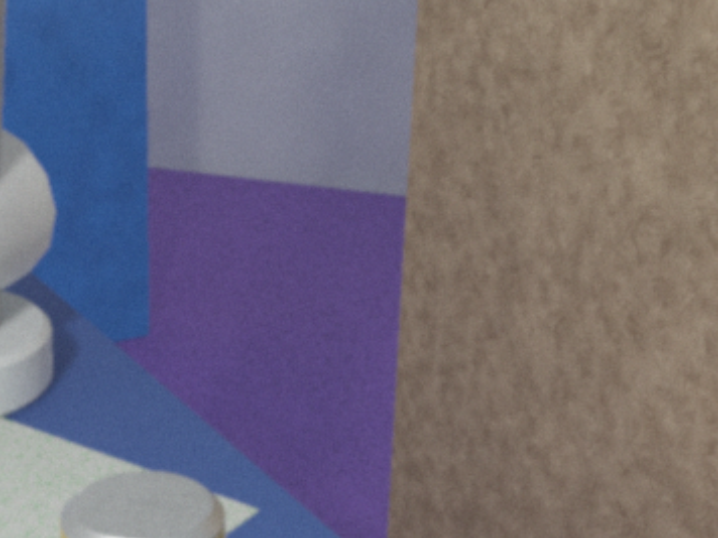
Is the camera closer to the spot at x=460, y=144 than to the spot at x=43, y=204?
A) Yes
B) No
B

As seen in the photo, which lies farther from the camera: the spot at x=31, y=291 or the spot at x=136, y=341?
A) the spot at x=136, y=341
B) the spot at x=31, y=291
A

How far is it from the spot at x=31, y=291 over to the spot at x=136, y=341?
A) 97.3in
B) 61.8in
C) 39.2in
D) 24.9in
B

